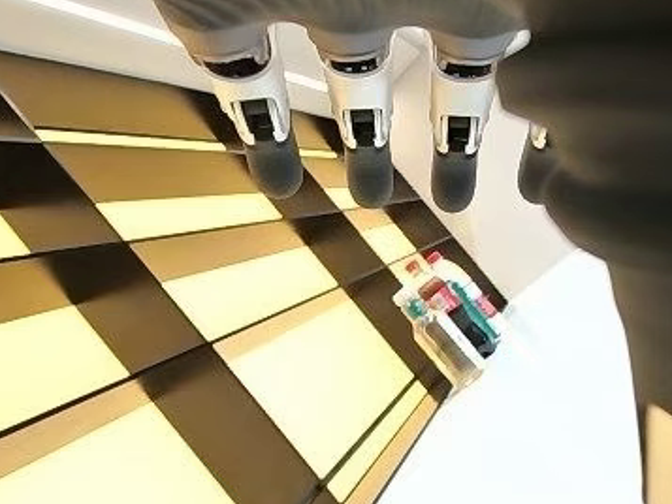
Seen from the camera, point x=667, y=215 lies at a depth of 5.4 centimeters.
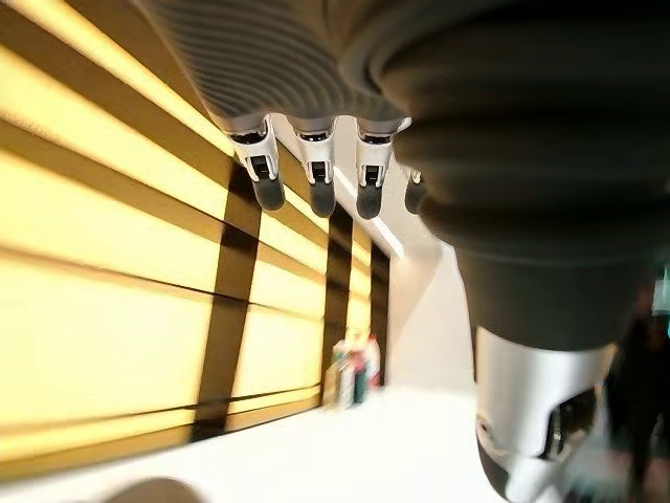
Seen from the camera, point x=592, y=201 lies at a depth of 5.3 centimeters.
